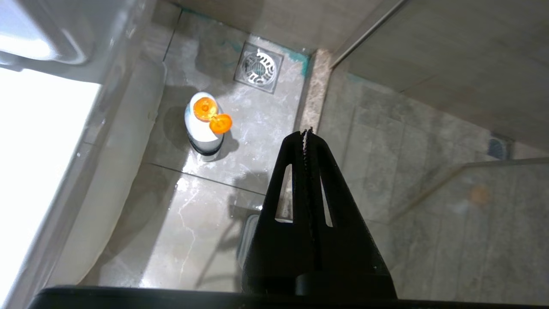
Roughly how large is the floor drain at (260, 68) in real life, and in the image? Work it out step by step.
Physical size ≈ 10.3 cm
Endpoints: (239, 60), (278, 75)
Size in pixels = √((278 - 239)² + (75 - 60)²) = 42 px
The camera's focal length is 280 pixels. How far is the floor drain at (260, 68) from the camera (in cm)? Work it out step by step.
Depth = focal length × physical size / size in pixels = 280 × 10.3 / 42 = 68.7 cm
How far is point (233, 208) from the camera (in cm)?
62.1
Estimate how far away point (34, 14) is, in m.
0.14
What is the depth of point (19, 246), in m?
0.18
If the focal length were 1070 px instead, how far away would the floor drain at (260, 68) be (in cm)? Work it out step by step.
Depth = focal length × physical size / size in pixels = 1070 × 10.3 / 42 = 262.4 cm
